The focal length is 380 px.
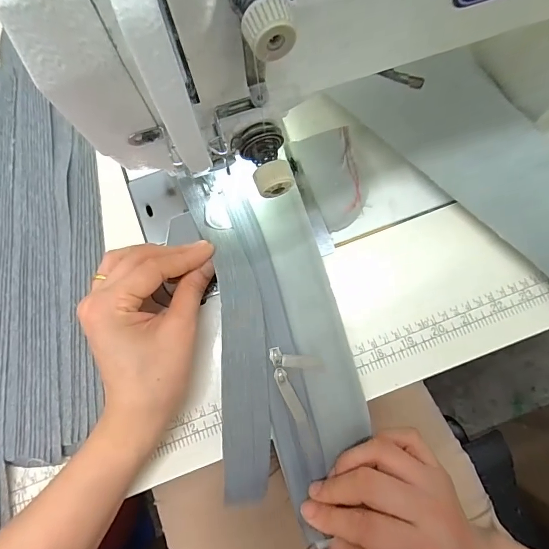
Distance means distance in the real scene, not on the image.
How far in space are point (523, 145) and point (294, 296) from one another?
0.215m

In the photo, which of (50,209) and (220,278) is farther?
(50,209)

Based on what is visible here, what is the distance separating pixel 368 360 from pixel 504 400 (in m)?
0.877

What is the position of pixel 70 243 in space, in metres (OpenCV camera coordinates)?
(-0.163, -0.025, 0.303)

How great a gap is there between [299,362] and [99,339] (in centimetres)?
14.2

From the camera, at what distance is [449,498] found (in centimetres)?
24.9

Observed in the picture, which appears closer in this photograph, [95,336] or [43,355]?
[95,336]

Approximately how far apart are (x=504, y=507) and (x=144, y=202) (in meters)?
0.630

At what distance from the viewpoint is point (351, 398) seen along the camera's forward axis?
285 mm

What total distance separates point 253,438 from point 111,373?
11.4 centimetres

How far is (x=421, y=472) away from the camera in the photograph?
0.835 feet

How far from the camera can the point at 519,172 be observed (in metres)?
0.290

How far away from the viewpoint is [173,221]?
1.022 feet

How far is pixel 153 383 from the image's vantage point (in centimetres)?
23.4

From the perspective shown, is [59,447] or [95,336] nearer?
[95,336]

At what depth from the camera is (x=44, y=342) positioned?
28.6 cm

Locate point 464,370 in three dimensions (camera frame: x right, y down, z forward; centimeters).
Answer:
(46.4, 23.4, 91.9)

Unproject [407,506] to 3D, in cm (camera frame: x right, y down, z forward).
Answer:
(8.4, 14.5, 23.7)

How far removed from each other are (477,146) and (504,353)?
32.85 inches

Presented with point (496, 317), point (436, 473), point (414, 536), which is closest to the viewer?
point (414, 536)

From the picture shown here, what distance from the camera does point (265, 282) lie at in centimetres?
29.7

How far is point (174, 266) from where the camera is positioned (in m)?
0.256

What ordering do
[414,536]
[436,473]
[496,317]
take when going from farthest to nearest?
[496,317] → [436,473] → [414,536]
